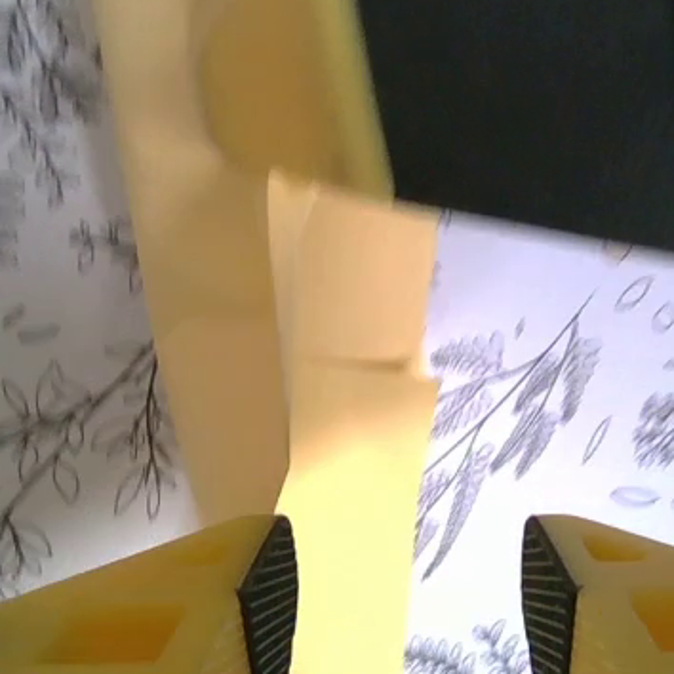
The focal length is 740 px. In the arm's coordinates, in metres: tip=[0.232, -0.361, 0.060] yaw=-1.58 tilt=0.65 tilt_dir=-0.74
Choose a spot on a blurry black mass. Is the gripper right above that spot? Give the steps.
Blurry black mass: pixel (636, 10)
Spot straight below the gripper: (294, 473)
Error right in the image ~ 0.007 m
Error up in the image ~ 0.058 m
Image right, in the arm's axes = (cos(yaw), sin(yaw)) = (cos(-1.58), sin(-1.58)) = (-0.009, -1.000)
Image up, in the arm's axes = (-sin(yaw), cos(yaw)) = (1.000, -0.009)
Move = error right * image right + error up * image up = 0.007 * (-0.009, -1.000) + 0.058 * (1.000, -0.009) = (0.058, -0.008) m
Goal = tip + move = (0.232, -0.361) + (0.058, -0.008) = (0.290, -0.369) m
Distance to move = sqrt(0.058**2 + (-0.008)**2) = 0.059 m
Lined up (within 0.02 m)? 0.059 >= 0.02, so no
